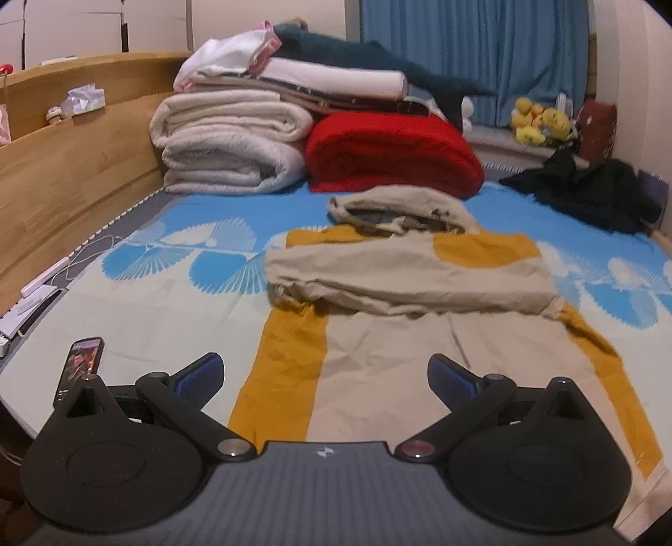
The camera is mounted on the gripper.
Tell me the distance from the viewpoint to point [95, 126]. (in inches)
27.8

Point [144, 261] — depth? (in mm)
677

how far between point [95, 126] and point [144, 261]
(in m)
0.553

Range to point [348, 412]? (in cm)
36.3

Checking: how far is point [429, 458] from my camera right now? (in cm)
5.7

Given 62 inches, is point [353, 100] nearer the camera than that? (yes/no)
Yes.

